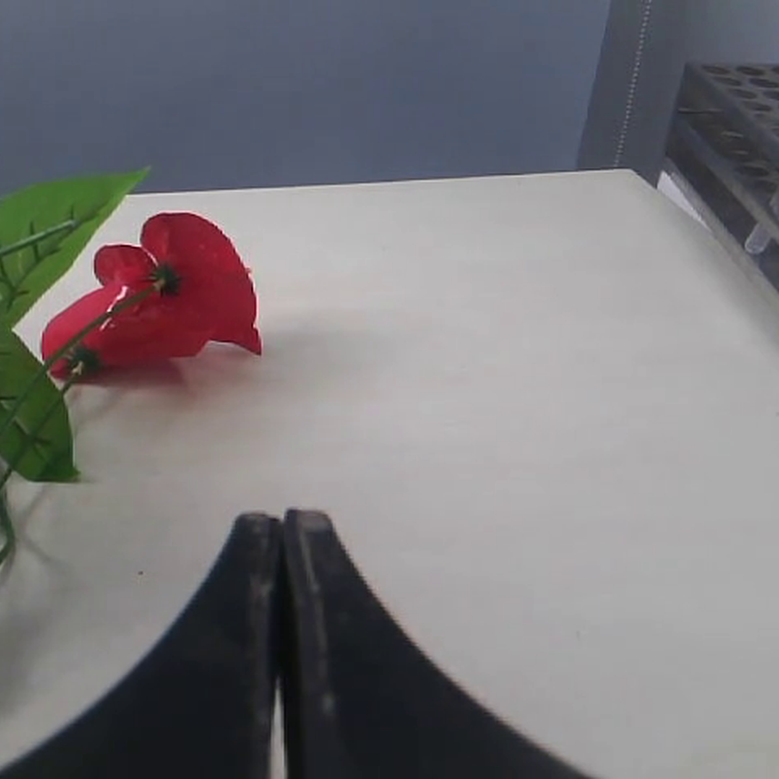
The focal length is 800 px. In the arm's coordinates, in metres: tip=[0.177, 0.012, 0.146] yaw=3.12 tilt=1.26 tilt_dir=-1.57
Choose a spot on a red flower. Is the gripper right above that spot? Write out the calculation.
Red flower: at (167, 299)
Spot straight below the gripper: below the image
Gap right in the image ≈ -0.064 m
Gap up in the image ≈ 0.270 m
Image right, in the arm's axes = (cos(yaw), sin(yaw)) = (cos(3.12), sin(3.12)) = (-1.000, 0.022)
Image up, in the arm's axes = (-sin(yaw), cos(yaw)) = (-0.022, -1.000)
Move = gap right · image right + gap up · image up = -0.064 · (-1.000, 0.022) + 0.270 · (-0.022, -1.000) = (0.058, -0.271) m
New position = tip + move = (0.177, 0.012) + (0.058, -0.271) = (0.235, -0.259) m
Length of the move = √(0.058² + (-0.271)²) = 0.277 m
Lined up (within 0.02 m)? 0.277 ≥ 0.02, so no
